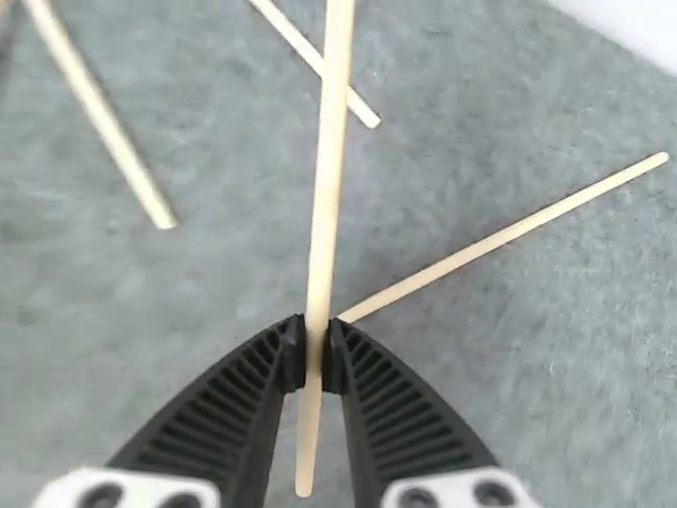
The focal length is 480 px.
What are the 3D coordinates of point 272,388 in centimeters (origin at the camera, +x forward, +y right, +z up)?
(10.2, -1.6, -2.9)

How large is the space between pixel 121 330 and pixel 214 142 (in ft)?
0.255

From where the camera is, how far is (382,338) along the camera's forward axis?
197 mm

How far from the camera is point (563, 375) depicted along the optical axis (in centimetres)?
22.0

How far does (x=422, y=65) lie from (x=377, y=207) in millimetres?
71

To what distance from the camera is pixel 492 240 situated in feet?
0.712

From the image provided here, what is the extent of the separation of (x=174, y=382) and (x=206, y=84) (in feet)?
0.375

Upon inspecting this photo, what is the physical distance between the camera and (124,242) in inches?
6.80

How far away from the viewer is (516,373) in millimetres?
213

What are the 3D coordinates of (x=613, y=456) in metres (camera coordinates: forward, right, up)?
(0.223, 0.123, -0.094)

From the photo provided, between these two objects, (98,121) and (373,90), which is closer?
(98,121)

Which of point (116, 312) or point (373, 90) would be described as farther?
point (373, 90)

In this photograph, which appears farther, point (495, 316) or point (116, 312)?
point (495, 316)

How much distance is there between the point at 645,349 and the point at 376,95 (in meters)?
0.179

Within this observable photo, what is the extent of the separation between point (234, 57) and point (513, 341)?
0.557 ft

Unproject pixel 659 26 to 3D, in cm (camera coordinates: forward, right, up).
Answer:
(22.8, 14.9, 10.9)

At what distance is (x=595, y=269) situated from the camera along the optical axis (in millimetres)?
232

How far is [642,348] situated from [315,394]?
0.188 meters

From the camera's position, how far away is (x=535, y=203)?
22.6 cm

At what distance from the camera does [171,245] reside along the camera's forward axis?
0.177m

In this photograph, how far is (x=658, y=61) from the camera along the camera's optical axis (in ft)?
0.816

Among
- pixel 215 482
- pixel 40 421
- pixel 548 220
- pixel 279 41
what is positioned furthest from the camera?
pixel 548 220

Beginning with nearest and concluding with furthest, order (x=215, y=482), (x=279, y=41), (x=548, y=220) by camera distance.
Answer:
(x=215, y=482) < (x=279, y=41) < (x=548, y=220)
